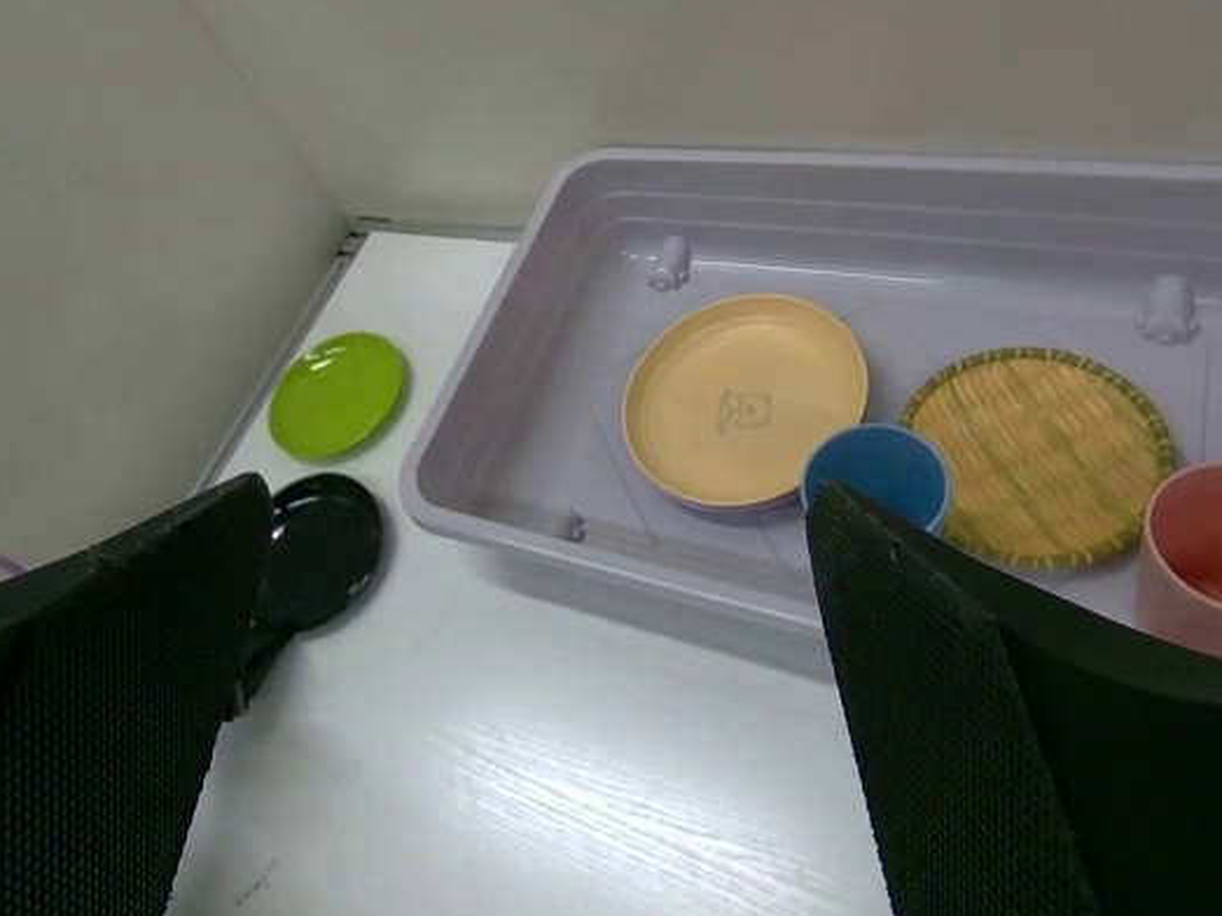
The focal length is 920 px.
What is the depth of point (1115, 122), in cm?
63.6
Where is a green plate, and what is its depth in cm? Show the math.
Pixel: (335, 396)
Edges: (279, 442), (396, 349)
Apparent size = sqrt((396 - 279)^2 + (442 - 349)^2) = 149 px
Actual size ≈ 14.8 cm
Distance = focal length * actual size / apparent size = 920 * 14.8 / 149 = 91.4 cm
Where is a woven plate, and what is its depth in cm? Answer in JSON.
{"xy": [1057, 445], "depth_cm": 65.4}
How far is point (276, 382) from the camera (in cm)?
99.2
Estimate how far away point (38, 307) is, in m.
0.808
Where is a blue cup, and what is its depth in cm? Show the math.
Pixel: (891, 466)
Edges: (811, 457), (948, 487)
Apparent size = sqrt((948 - 811)^2 + (487 - 457)^2) = 140 px
Actual size ≈ 8.3 cm
Distance = focal length * actual size / apparent size = 920 * 8.3 / 140 = 54.5 cm
